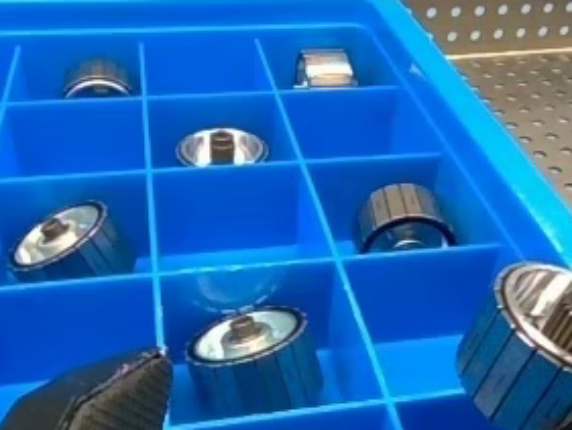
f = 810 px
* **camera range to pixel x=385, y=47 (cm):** 34.6
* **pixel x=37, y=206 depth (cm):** 26.7
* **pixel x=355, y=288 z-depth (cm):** 23.8
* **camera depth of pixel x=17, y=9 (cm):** 34.4
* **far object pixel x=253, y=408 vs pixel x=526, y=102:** pixel x=526, y=102
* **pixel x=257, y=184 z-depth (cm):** 27.7
